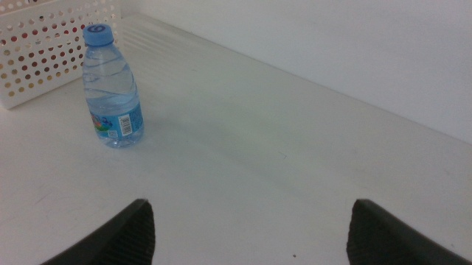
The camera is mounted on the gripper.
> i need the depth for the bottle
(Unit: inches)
16.0
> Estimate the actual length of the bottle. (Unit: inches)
6.5
